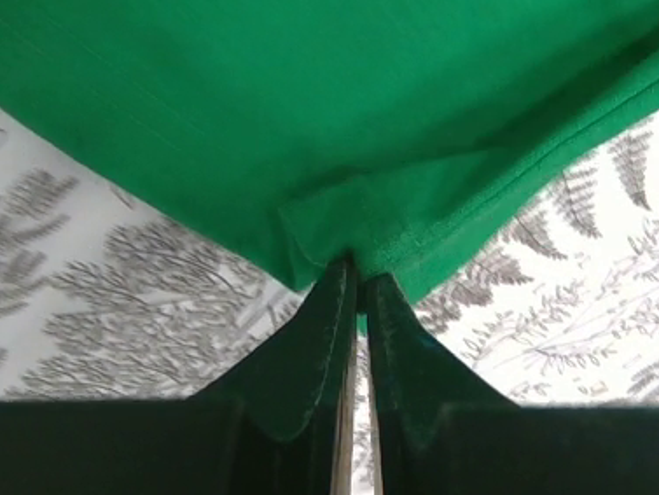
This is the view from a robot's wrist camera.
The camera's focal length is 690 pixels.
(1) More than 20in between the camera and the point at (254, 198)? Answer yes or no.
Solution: no
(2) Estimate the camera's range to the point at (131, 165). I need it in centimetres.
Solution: approximately 15.7cm
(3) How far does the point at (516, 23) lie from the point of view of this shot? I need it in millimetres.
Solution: approximately 160mm
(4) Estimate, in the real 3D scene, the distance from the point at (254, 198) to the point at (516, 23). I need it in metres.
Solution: approximately 0.077m
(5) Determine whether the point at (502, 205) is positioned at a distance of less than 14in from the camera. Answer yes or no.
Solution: yes
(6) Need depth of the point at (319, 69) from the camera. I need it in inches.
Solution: approximately 6.1in
